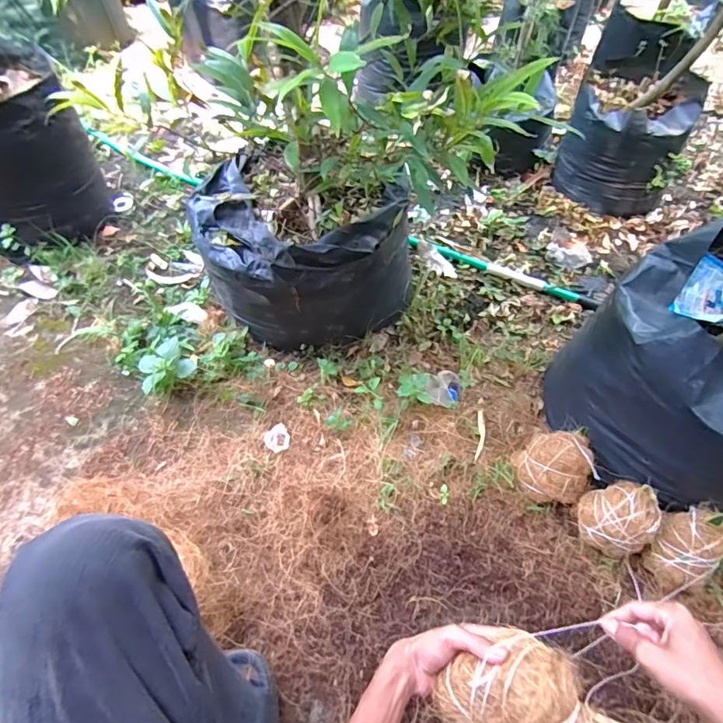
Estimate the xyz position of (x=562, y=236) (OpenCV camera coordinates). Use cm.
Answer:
(49.2, -30.6, 111.9)

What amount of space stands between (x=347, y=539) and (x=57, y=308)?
2.525ft

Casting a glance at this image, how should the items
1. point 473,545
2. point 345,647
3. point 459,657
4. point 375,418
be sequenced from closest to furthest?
point 459,657, point 345,647, point 473,545, point 375,418

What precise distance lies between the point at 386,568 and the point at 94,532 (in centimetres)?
43.0

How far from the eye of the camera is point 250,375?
2.635ft

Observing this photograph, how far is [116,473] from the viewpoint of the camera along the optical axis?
0.71 m

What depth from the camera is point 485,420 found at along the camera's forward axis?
30.60 inches

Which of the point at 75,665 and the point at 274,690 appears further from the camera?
the point at 274,690

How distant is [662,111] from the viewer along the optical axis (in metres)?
1.09

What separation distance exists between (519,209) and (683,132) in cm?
36.6

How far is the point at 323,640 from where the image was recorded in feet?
1.91

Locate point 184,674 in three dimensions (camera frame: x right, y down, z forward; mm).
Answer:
(-116, 206, 301)

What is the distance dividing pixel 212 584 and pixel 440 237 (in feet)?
2.86

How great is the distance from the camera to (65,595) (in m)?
0.27

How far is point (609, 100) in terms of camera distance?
1.10 metres

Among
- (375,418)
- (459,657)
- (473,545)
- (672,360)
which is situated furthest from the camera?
(375,418)

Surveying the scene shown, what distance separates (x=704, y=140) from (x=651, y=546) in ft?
4.58

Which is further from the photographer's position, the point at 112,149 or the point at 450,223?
the point at 112,149

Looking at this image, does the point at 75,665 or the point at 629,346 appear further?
the point at 629,346

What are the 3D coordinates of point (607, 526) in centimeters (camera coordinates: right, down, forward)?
(32.8, 22.0, 61.0)

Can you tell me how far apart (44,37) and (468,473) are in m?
2.05

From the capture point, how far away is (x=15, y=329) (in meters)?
0.89

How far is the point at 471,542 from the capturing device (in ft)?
2.16
